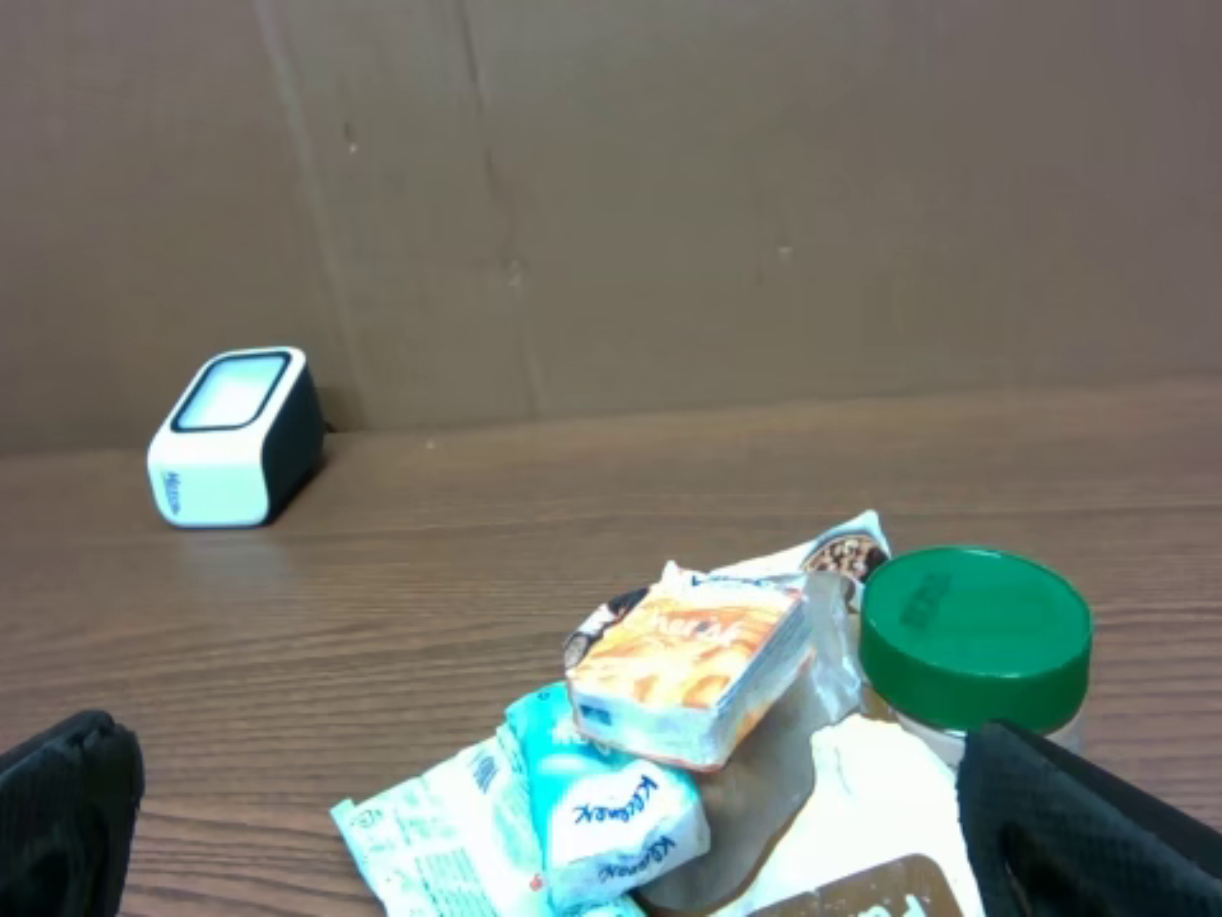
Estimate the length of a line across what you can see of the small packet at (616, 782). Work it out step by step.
Physical span: about 4.3 cm
Opposite edges: (530, 806), (670, 768)
Apparent span = sqrt((670 - 530)^2 + (806 - 768)^2) = 145 px
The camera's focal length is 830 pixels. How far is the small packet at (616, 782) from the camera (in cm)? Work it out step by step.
Distance = focal length * physical span / apparent span = 830 * 4.3 / 145 = 24.6 cm
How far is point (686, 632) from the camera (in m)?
0.26
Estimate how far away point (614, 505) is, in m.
0.51
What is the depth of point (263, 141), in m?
0.60
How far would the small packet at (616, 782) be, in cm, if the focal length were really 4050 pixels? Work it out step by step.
Distance = focal length * physical span / apparent span = 4050 * 4.3 / 145 = 120.1 cm
